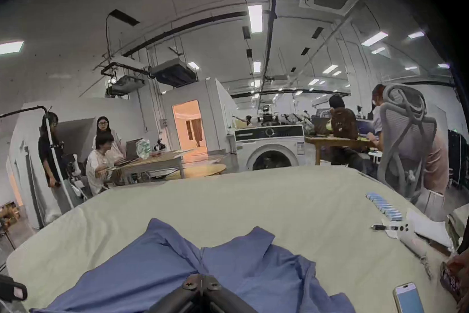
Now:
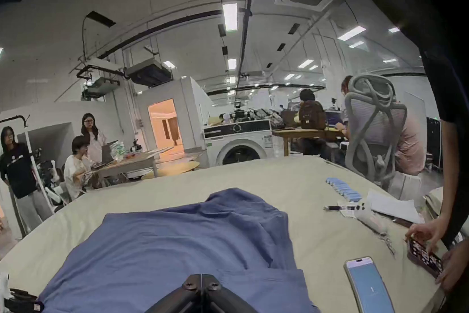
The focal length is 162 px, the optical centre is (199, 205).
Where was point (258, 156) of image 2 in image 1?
[289, 163]
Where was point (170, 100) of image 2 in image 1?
[195, 101]
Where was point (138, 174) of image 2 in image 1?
[160, 173]
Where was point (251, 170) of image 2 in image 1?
[288, 178]
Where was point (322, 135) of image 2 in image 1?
[353, 145]
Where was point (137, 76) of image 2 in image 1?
[162, 76]
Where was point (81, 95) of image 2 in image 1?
[105, 92]
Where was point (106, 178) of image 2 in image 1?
[131, 175]
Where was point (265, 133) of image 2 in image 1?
[297, 139]
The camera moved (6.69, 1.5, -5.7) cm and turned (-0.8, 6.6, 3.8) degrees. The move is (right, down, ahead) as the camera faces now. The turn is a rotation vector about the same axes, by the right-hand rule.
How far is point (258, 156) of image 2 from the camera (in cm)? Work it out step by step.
Match in image 1: (289, 163)
Lens distortion: too large to triangulate
Depth by eye ~ 133.7 cm
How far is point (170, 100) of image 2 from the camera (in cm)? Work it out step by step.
Match in image 1: (195, 101)
Lens distortion: too large to triangulate
Depth by eye ~ 533.4 cm
